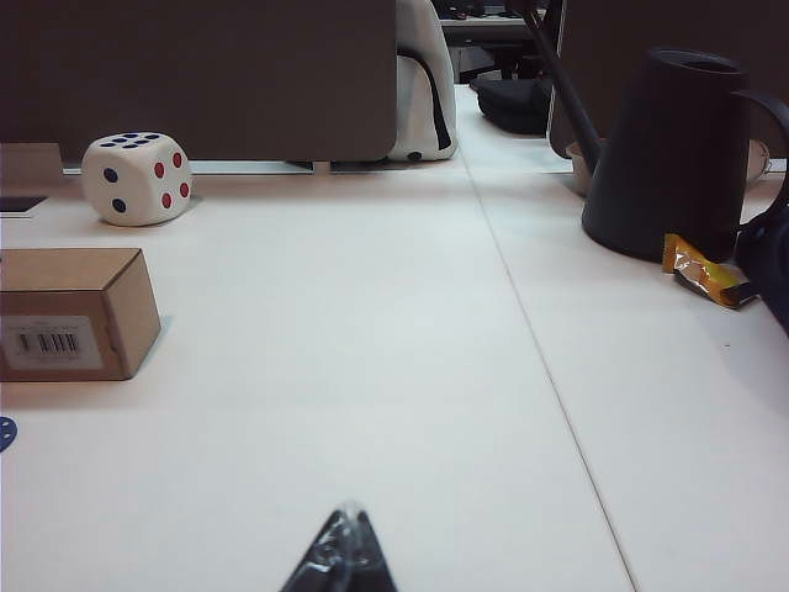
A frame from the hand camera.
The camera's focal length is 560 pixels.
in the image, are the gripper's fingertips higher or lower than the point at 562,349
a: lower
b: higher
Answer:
a
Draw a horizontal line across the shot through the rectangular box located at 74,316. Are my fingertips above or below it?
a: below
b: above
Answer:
a
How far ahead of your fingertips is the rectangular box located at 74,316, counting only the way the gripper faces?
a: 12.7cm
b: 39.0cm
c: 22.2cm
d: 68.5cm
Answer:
c
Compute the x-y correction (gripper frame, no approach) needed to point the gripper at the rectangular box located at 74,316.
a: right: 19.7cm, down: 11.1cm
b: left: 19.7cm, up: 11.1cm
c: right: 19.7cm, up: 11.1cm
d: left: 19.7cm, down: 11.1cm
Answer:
d
